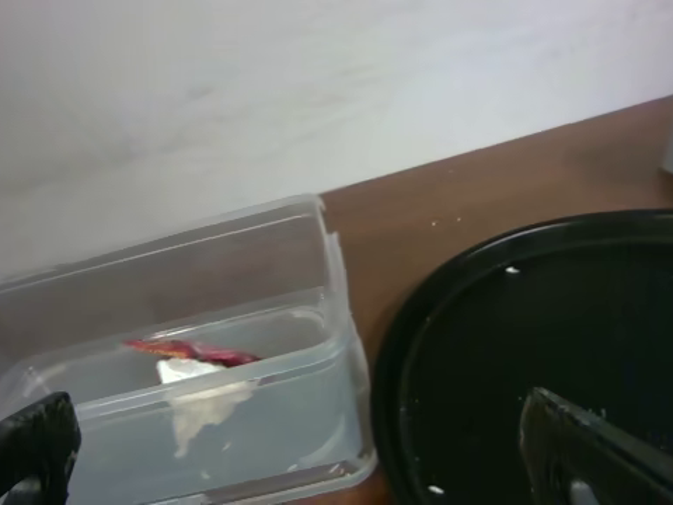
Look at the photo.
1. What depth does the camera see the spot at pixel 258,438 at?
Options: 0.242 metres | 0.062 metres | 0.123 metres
0.242 metres
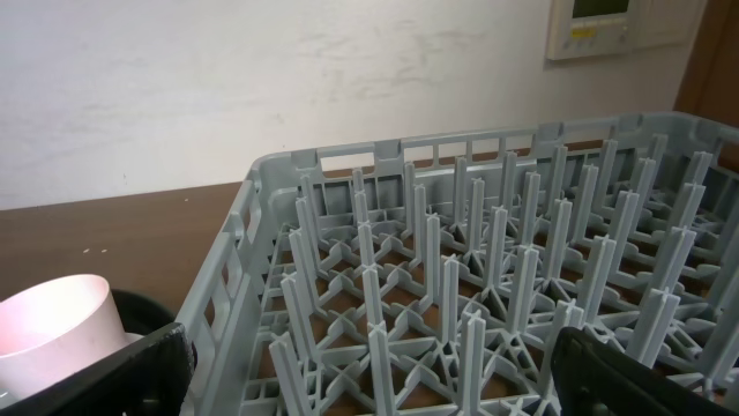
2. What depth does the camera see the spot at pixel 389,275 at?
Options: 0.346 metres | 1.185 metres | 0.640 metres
0.346 metres
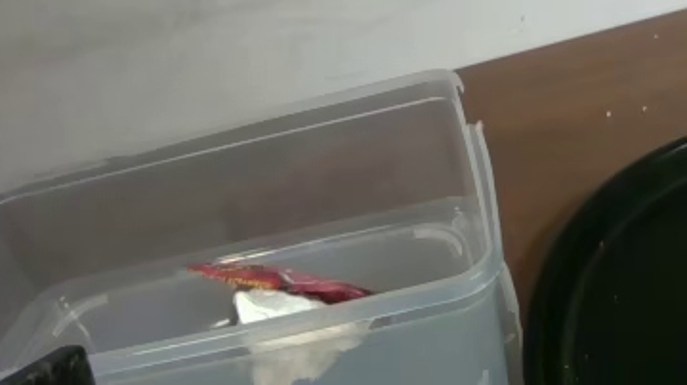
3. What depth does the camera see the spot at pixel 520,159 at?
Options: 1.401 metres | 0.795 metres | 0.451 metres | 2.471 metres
0.451 metres
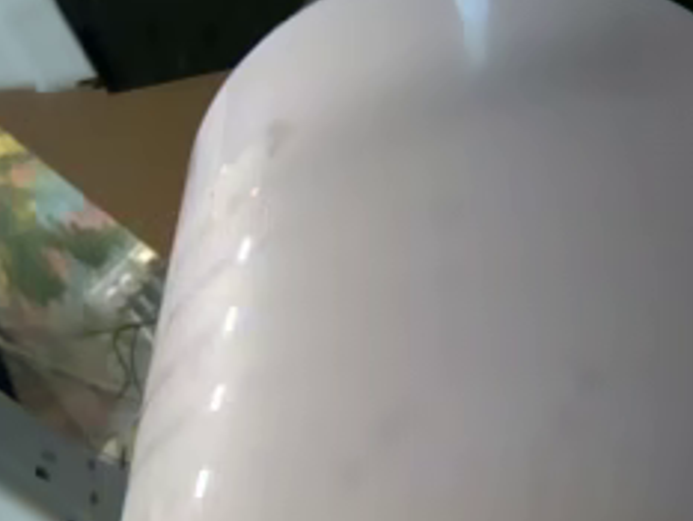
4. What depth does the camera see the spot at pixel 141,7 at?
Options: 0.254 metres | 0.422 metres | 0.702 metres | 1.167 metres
0.254 metres
